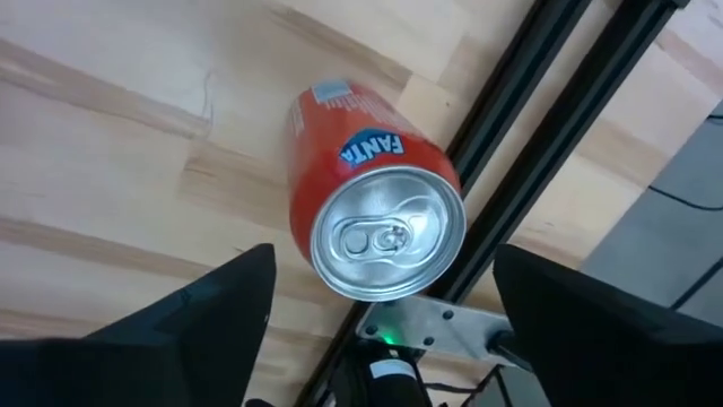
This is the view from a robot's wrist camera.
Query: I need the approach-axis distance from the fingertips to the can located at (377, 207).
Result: Roughly 2.1cm.
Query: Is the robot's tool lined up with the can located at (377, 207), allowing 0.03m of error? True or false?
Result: true
